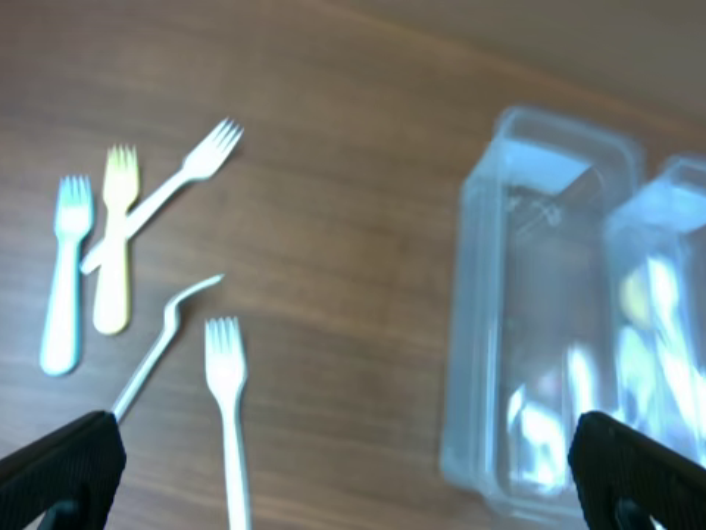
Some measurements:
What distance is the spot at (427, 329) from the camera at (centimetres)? 42.0 cm
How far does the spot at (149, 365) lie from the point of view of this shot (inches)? 14.1 in
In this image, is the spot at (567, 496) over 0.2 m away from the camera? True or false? true
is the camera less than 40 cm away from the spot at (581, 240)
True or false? false
